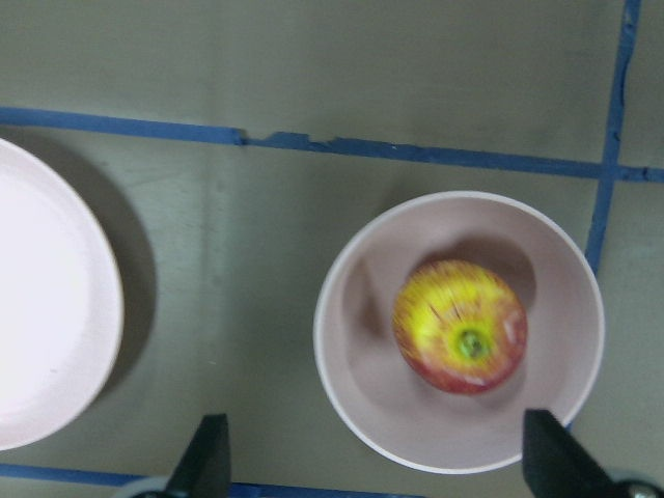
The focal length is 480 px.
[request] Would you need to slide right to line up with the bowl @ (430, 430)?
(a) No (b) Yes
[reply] b
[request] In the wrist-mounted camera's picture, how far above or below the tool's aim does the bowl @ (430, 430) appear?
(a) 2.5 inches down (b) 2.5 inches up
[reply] a
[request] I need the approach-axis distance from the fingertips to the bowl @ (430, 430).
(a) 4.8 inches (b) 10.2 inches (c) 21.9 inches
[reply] a
